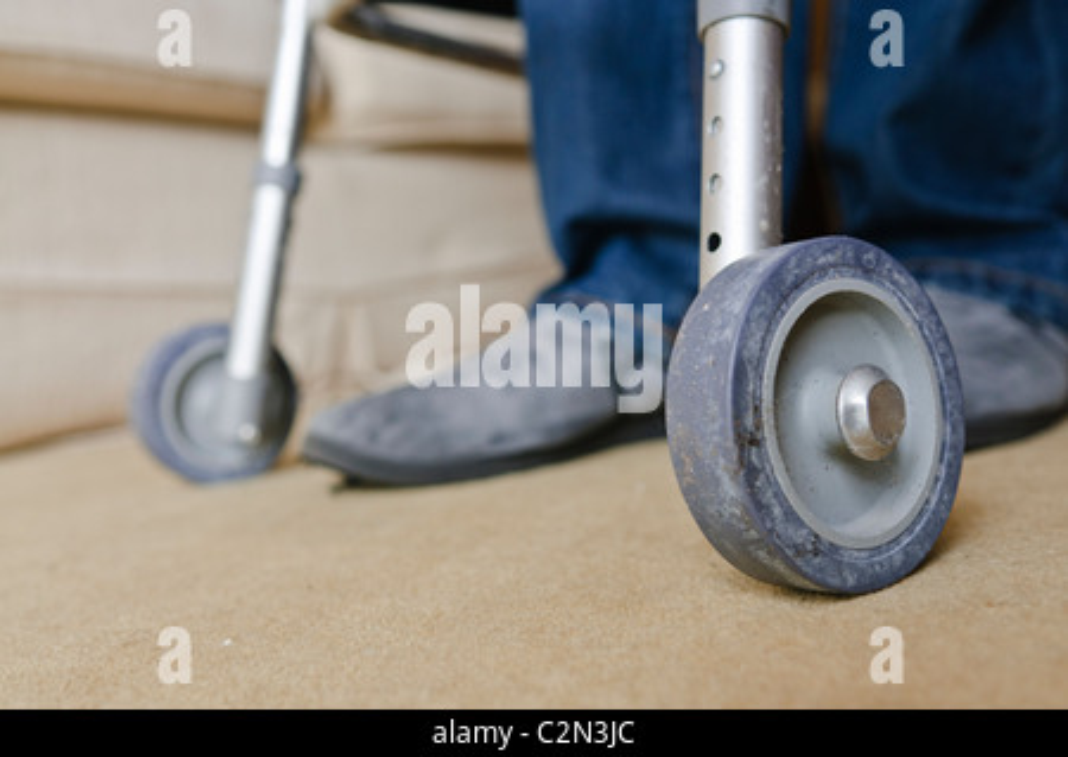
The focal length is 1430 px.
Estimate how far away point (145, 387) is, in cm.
83.9
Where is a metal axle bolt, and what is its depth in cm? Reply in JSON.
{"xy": [869, 414], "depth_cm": 48.1}
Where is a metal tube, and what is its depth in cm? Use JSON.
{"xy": [741, 141], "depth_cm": 52.7}
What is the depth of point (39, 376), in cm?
99.9
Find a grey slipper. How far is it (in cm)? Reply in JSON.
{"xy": [475, 428], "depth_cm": 74.7}
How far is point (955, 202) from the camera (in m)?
0.809
